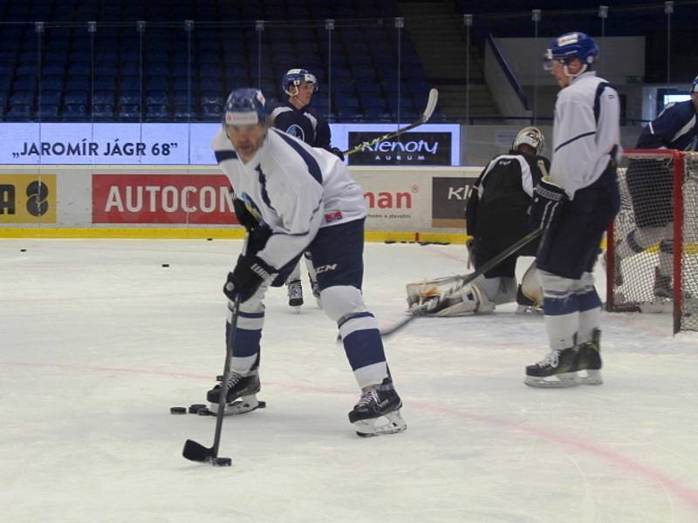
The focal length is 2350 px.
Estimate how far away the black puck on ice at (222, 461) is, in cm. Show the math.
Opposite edges: (209, 460), (231, 462)
Real size ≈ 5.0 cm
Size in the image = √((231 - 209)² + (462 - 460)²) = 22 px
Depth = focal length · real size / size in the image = 2350 · 5.0 / 22 = 534.1 cm
